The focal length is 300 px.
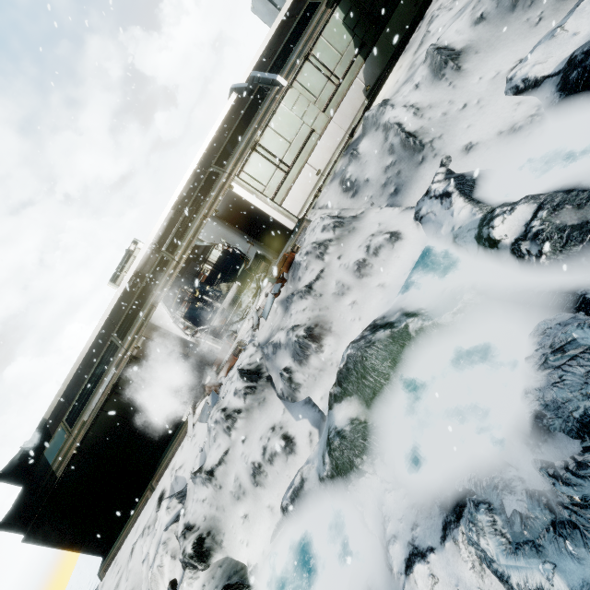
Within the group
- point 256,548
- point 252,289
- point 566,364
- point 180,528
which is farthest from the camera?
point 252,289

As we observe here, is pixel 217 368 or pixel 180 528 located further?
pixel 217 368

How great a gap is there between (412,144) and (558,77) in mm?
2652

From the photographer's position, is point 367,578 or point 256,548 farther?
point 256,548

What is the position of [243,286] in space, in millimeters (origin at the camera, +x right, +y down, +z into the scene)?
(-2843, -487, 16391)

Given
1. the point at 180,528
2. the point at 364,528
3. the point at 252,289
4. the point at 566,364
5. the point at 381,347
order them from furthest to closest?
the point at 252,289 → the point at 180,528 → the point at 381,347 → the point at 364,528 → the point at 566,364

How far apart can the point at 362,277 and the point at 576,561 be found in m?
5.03

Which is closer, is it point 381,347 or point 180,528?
point 381,347

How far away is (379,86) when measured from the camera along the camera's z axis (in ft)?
36.0

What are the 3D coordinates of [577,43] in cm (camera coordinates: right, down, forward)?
(467, -415, 488)

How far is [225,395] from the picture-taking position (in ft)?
26.3

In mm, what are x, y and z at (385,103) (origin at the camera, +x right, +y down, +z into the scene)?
(2612, -5502, 8484)

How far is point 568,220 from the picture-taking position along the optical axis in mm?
3486

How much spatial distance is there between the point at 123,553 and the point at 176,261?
32.0 feet

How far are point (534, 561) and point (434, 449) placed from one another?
1.54 m

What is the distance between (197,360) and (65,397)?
20.1 feet

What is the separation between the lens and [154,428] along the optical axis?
10625mm

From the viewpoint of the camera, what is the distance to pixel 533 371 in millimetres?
3240

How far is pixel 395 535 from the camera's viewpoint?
3551 millimetres

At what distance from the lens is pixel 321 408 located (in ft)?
19.8

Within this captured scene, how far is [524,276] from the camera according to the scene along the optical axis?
3.97m

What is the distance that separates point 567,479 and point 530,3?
883 cm

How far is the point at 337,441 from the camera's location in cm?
472
